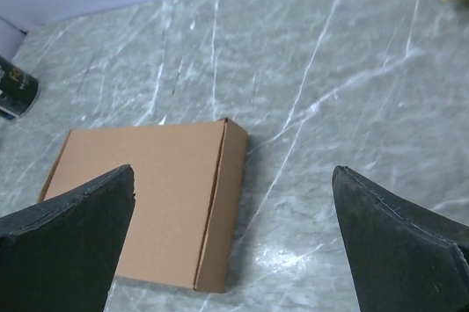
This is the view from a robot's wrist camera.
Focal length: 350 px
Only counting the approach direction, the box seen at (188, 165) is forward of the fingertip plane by 140mm.
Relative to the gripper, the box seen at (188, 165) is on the left.
